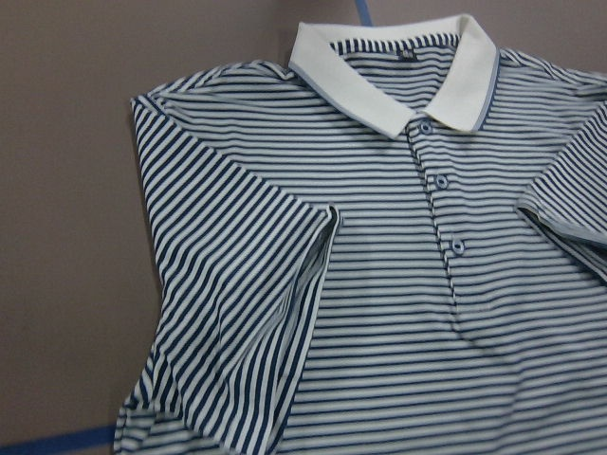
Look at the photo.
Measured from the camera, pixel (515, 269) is 314 millimeters away.
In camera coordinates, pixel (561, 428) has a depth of 274 millimeters.
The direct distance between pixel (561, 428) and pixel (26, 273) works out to 337 millimeters.
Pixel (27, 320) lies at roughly 245 millimeters from the camera.
